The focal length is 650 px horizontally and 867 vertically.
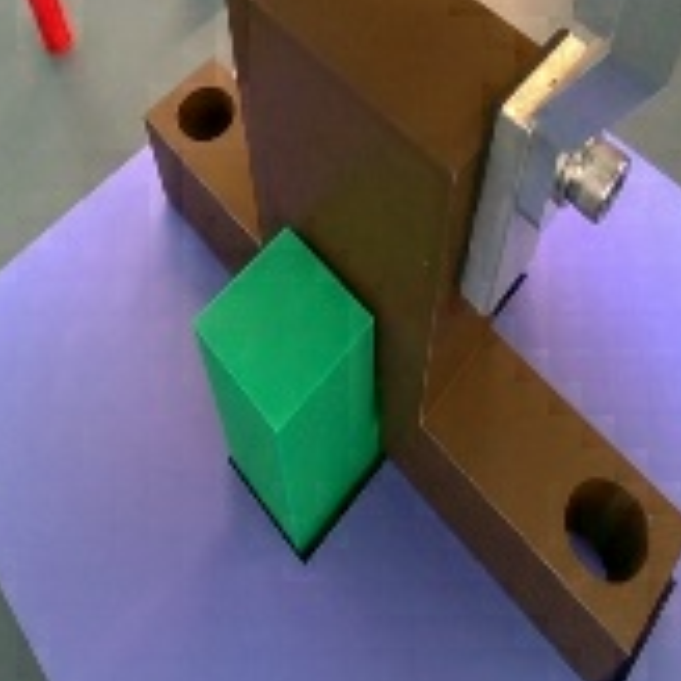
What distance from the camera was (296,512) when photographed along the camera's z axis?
0.544 ft

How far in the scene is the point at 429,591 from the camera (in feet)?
0.585

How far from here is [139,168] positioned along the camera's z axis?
242mm

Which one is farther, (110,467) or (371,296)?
(110,467)

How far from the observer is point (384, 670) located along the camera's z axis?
0.560 feet

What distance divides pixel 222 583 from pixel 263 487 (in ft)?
0.079

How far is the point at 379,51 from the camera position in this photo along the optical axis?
126 mm

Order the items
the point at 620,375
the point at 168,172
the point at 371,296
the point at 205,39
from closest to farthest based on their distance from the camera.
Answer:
the point at 371,296 < the point at 620,375 < the point at 168,172 < the point at 205,39

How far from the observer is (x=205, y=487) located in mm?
191

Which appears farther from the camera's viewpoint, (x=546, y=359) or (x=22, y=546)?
(x=546, y=359)

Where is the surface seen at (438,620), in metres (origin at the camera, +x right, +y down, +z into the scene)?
(0.026, 0.055, 0.175)

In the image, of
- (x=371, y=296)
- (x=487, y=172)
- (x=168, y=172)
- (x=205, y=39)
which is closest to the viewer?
(x=487, y=172)

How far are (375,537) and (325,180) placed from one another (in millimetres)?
79

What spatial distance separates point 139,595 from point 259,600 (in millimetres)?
33

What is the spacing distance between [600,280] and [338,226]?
0.360 ft

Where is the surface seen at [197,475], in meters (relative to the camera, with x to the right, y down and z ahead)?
(-0.042, 0.030, 0.193)

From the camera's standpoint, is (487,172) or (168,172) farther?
(168,172)

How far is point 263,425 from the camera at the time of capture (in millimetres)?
143

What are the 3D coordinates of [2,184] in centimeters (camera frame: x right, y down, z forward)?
(-16.6, -5.7, 31.3)

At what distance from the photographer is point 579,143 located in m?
0.103

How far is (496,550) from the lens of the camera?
0.576 feet

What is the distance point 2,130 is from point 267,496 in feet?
0.802

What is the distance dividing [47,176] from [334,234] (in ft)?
0.713
